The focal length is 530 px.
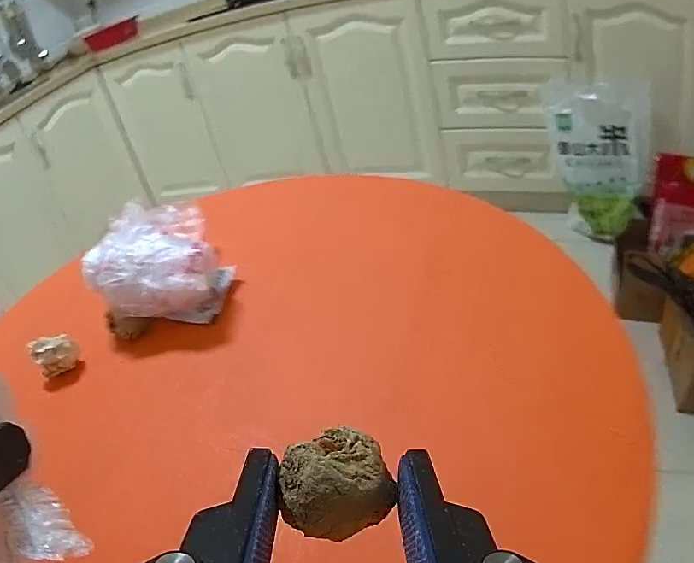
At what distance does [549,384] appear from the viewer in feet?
0.888

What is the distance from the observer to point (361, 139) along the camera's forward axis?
1.788 m

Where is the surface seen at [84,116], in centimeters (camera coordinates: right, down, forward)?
(-103.8, -68.9, 187.0)

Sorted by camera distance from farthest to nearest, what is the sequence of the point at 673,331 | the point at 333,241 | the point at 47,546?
the point at 673,331, the point at 333,241, the point at 47,546

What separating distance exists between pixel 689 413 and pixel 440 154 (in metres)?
1.114

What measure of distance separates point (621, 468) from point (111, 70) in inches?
87.94

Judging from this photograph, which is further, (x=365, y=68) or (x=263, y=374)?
(x=365, y=68)

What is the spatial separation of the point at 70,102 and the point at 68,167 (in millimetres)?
266

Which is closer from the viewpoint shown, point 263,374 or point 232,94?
point 263,374

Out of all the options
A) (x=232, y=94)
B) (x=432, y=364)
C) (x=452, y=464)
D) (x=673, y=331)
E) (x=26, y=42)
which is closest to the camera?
(x=452, y=464)

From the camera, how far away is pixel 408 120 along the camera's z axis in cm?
168.3

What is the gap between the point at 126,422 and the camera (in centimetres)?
31.6

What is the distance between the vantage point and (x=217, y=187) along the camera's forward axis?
213.0cm

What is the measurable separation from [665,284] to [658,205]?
0.277 meters

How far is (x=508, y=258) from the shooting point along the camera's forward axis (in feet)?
1.206

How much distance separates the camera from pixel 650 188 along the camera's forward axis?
1.400 meters

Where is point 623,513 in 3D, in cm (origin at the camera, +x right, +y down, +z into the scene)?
(12.8, 10.1, 20.1)

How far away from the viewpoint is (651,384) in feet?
3.617

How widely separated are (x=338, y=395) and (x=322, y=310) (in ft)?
0.266

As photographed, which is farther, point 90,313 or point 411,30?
point 411,30

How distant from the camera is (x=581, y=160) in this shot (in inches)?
56.83

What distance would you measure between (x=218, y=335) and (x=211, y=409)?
0.228 feet

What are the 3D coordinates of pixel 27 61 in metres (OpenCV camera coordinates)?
(-1.558, -1.147, 2.132)
